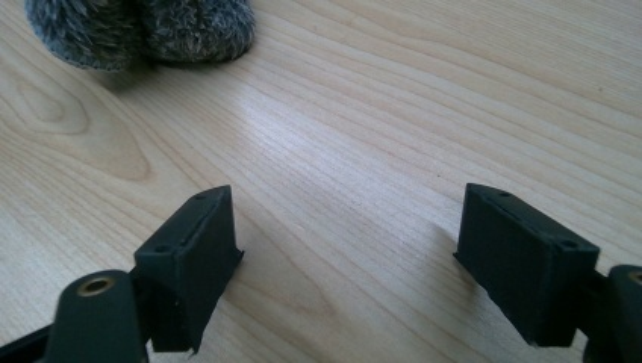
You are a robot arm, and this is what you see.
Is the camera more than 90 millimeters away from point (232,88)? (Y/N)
Y
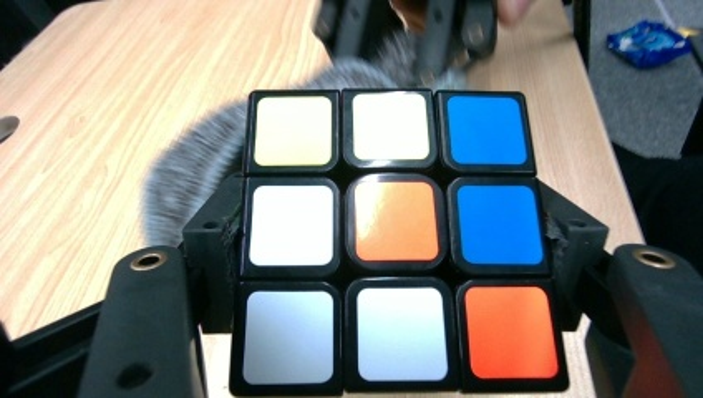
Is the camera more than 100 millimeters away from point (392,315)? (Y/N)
N
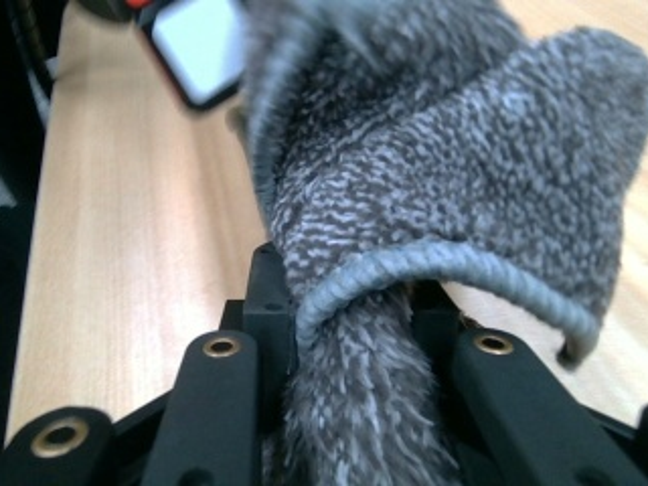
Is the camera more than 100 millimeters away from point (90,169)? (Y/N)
Y
